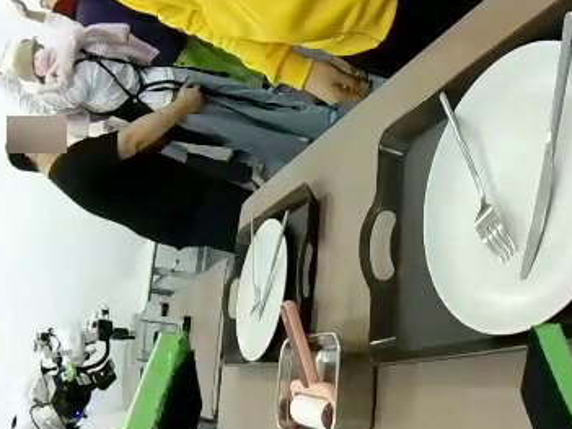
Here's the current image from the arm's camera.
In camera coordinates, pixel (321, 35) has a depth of 82.4 cm.
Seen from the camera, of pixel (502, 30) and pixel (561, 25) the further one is pixel (502, 30).
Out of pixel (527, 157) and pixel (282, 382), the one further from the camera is pixel (282, 382).
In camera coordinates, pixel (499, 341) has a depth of 47.4 cm.
